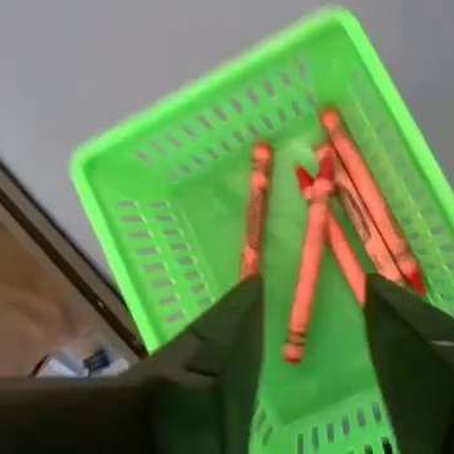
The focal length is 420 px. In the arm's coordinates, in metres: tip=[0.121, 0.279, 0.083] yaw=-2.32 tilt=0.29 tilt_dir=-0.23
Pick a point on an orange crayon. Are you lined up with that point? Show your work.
Orange crayon: pixel (303, 283)
Spot straight below the gripper: (330, 245)
Error right in the image ≈ -0.011 m
Error up in the image ≈ -0.017 m
Image right, in the arm's axes = (cos(yaw), sin(yaw)) = (cos(-2.32), sin(-2.32)) = (-0.681, -0.732)
Image up, in the arm's axes = (-sin(yaw), cos(yaw)) = (0.732, -0.681)
Move = error right × image right + error up × image up = -0.011 × (-0.681, -0.732) + (-0.017) × (0.732, -0.681) = (-0.005, 0.020) m
Goal = tip + move = (0.121, 0.279) + (-0.005, 0.020) = (0.116, 0.299) m
Length of the move = √((-0.005)² + 0.020²) = 0.021 m
Lined up (within 0.02 m)? 0.021 ≥ 0.02, so no
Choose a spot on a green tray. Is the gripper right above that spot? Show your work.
Green tray: pixel (135, 162)
Spot straight below the gripper: (330, 245)
Error right in the image ≈ -0.077 m
Error up in the image ≈ 0.036 m
Image right, in the arm's axes = (cos(yaw), sin(yaw)) = (cos(-2.32), sin(-2.32)) = (-0.681, -0.732)
Image up, in the arm's axes = (-sin(yaw), cos(yaw)) = (0.732, -0.681)
Move = error right × image right + error up × image up = -0.077 × (-0.681, -0.732) + 0.036 × (0.732, -0.681) = (0.079, 0.032) m
Goal = tip + move = (0.121, 0.279) + (0.079, 0.032) = (0.200, 0.311) m
Length of the move = √(0.079² + 0.032²) = 0.085 m
Lined up (within 0.02 m)? 0.085 ≥ 0.02, so no
